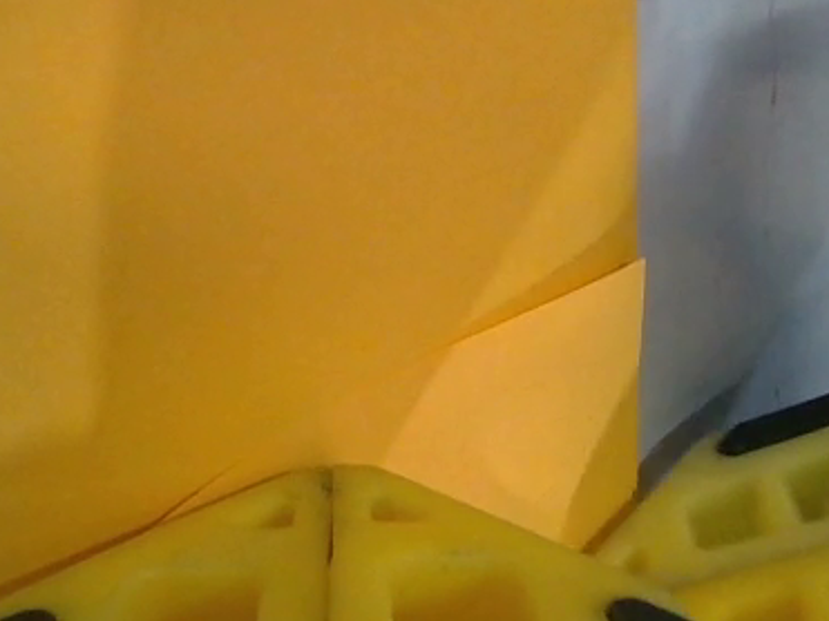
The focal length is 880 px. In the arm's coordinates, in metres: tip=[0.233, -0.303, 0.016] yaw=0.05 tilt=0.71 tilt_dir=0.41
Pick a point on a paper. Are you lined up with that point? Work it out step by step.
Paper: pixel (119, 48)
Where the gripper would land if lowered vertically: (319, 505)
Offset right in the picture ≈ -0.021 m
Offset up in the picture ≈ 0.050 m
Picture right, in the arm's axes = (cos(yaw), sin(yaw)) = (cos(0.05), sin(0.05)) = (0.999, 0.050)
Picture up, in the arm's axes = (-sin(yaw), cos(yaw)) = (-0.050, 0.999)
Move = offset right * picture right + offset up * picture up = -0.021 * (0.999, 0.050) + 0.050 * (-0.050, 0.999) = (-0.023, 0.049) m
Goal = tip + move = (0.233, -0.303) + (-0.023, 0.049) = (0.210, -0.254) m
Distance to move = sqrt((-0.023)^2 + 0.049^2) = 0.054 m
Lined up (within 0.02 m)? 0.054 >= 0.02, so no
